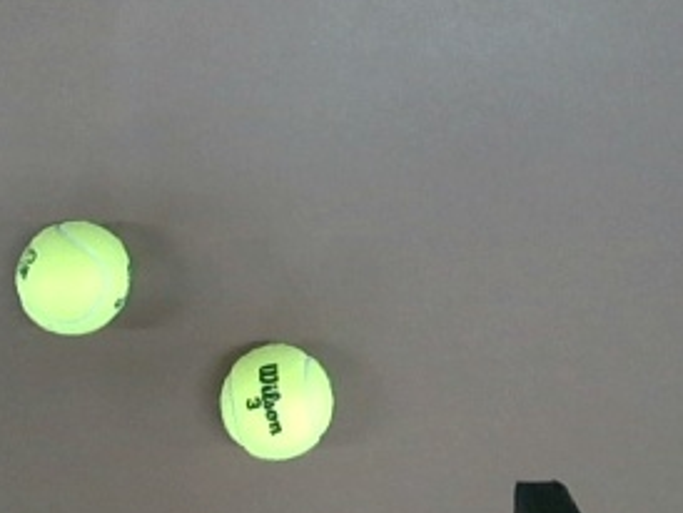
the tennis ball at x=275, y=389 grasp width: 6.7 cm.
